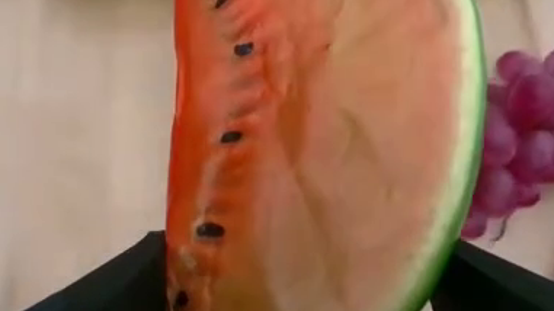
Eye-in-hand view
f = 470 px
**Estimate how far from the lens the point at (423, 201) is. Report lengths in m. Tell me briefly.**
Somewhere near 0.077 m.

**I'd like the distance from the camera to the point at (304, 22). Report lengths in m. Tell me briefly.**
Approximately 0.089 m.

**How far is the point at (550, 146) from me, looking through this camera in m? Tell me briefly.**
Estimated at 0.195 m.

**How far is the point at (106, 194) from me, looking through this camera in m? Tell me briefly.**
Roughly 0.210 m.

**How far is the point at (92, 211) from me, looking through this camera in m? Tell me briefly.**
0.207 m from the camera.

